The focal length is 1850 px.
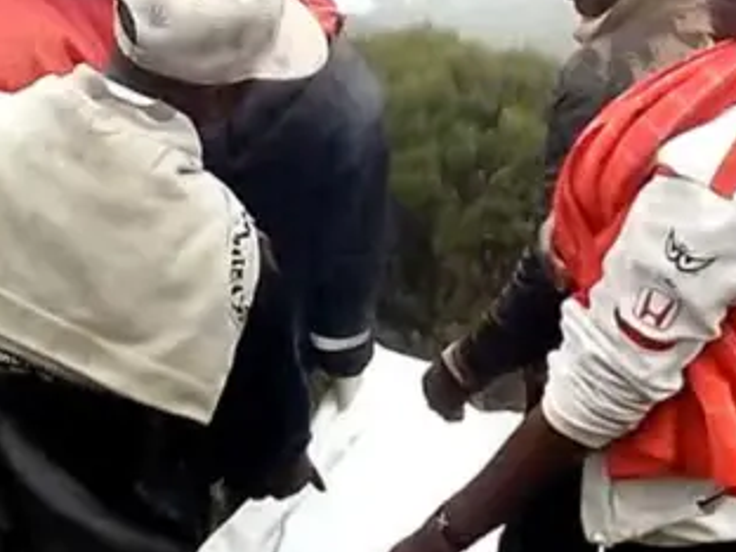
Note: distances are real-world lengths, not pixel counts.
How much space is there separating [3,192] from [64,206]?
0.06 meters

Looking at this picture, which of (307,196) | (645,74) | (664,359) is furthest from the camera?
(307,196)

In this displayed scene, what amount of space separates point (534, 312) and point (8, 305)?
32.0 inches

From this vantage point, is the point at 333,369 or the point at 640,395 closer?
the point at 640,395

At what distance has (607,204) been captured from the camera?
6.33 feet

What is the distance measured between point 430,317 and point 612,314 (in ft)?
11.8

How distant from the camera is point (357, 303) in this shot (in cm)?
319

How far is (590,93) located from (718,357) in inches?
25.3

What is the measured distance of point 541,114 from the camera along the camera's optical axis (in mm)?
5824

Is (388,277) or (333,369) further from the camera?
(388,277)

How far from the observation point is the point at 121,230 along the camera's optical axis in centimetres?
187

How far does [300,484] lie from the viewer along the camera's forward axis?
2.19m

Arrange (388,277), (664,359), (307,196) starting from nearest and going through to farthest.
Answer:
(664,359) < (307,196) < (388,277)

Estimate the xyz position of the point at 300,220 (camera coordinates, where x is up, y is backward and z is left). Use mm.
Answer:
(89, -2972, 108)

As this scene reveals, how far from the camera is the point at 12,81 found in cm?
247

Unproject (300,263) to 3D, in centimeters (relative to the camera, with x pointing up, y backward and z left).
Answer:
(2, -302, 11)

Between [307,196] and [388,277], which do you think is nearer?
[307,196]

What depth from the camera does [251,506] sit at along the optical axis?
3.36 m

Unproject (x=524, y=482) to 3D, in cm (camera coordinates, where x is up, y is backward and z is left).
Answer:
(-22, -204, -17)

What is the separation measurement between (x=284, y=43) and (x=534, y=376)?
714mm

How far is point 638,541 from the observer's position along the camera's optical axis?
81.6 inches

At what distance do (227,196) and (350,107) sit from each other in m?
0.99

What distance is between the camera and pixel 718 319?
1872mm
